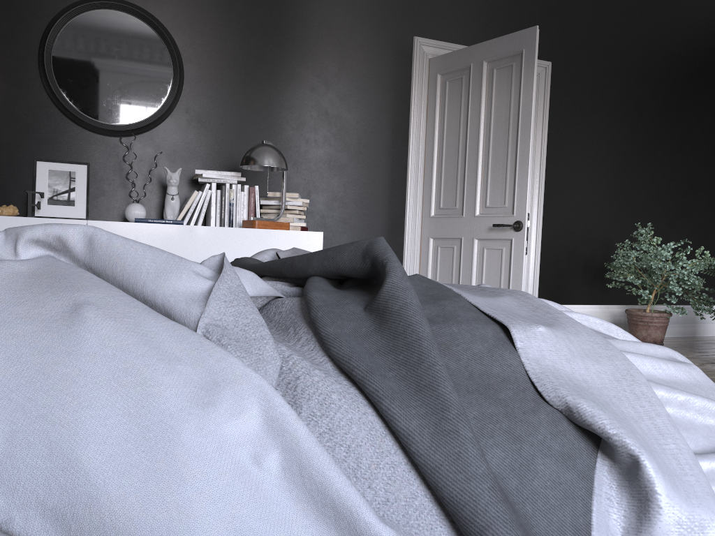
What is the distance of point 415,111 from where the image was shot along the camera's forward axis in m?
5.09

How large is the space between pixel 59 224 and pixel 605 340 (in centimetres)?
97

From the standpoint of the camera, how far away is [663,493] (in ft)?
2.67

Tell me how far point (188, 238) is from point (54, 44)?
1.61 m

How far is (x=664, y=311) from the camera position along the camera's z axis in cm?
542

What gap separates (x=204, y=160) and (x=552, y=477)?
13.4 feet

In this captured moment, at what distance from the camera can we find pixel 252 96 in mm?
4613

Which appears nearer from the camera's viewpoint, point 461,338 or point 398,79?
point 461,338

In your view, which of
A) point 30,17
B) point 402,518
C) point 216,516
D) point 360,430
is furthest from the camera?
point 30,17

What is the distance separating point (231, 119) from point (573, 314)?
3756mm

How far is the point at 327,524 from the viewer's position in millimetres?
727

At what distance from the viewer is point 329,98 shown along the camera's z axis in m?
4.84

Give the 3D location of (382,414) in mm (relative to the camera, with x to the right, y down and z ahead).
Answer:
(33, 181, 836)

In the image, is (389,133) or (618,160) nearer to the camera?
(389,133)

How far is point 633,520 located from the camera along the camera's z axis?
0.83 m

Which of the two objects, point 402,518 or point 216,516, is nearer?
point 216,516

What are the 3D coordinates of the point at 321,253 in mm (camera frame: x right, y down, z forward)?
(-73, -54, 1264)

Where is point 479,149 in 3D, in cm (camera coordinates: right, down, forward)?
(93, -100, 470)

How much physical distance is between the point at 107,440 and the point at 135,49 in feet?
13.6

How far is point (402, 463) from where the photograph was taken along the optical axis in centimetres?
81

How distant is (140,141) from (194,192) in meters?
0.61

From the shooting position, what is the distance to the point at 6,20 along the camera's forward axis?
3987mm

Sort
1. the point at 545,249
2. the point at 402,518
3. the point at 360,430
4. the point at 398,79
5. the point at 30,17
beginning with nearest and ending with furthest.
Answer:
the point at 402,518, the point at 360,430, the point at 30,17, the point at 398,79, the point at 545,249
